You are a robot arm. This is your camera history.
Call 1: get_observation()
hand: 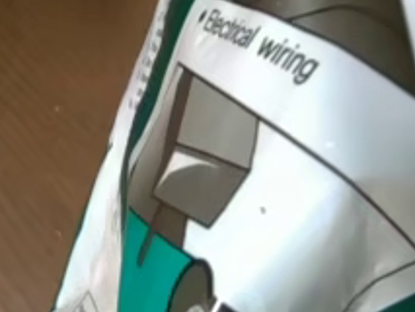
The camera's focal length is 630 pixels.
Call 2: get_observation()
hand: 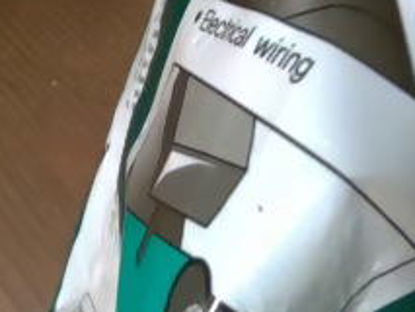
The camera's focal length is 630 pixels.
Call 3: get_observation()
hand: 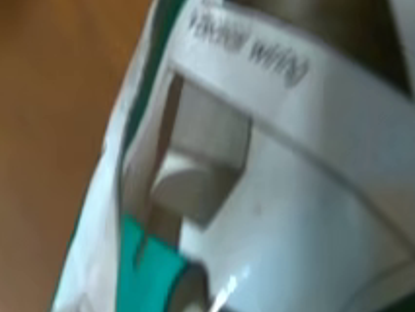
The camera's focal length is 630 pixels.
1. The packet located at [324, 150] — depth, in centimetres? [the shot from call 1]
6.7 cm
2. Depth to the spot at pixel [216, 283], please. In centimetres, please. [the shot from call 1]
6.7 cm
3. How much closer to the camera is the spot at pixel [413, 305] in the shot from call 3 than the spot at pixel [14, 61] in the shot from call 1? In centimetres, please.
22.0 cm
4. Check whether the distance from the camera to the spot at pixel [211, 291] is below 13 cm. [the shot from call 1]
yes
